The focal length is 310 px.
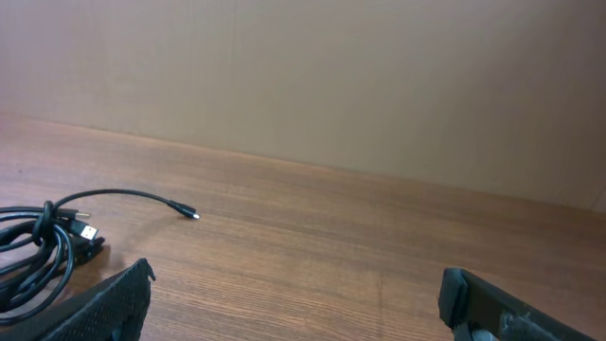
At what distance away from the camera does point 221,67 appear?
58.4 centimetres

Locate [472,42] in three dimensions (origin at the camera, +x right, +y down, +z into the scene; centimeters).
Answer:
(28.7, -21.3, 50.8)

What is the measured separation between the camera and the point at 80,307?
67mm

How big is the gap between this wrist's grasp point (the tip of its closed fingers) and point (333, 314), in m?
0.244

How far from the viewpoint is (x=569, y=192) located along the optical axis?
1.935ft

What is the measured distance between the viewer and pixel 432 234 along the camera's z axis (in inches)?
17.94

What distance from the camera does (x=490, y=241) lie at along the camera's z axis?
45.8 cm

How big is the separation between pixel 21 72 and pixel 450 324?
877 mm

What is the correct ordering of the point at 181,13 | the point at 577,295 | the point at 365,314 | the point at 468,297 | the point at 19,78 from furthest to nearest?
the point at 19,78 > the point at 181,13 > the point at 577,295 > the point at 365,314 > the point at 468,297

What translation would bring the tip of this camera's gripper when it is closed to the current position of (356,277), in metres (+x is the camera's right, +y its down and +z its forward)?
(0.067, 0.092, 0.266)

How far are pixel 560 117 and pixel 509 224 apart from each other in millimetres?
215

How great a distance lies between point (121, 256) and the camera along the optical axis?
345mm

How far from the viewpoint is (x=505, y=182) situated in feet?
1.965

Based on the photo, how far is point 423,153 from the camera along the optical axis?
0.598 metres

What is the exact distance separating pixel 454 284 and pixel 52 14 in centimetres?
79.2

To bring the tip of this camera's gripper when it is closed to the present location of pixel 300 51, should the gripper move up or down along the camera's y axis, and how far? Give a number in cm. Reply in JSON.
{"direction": "up", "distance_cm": 24.7}

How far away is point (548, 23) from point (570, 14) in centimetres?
2.9

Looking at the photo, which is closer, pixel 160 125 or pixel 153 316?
pixel 153 316

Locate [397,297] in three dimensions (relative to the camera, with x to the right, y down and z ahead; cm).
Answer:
(10.7, 14.2, 33.8)

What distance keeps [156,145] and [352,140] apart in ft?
1.314

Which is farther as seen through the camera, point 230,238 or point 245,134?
point 245,134

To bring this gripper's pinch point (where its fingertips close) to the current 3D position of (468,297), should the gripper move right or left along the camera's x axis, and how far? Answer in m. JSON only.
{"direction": "right", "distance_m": 0.047}

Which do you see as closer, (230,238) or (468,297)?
(468,297)

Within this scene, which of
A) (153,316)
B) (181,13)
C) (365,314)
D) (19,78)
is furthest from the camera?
(19,78)

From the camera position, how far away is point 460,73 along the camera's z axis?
530 mm

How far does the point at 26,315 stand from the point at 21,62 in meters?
0.611

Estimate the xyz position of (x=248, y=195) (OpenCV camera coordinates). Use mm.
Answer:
(-83, 42, 496)
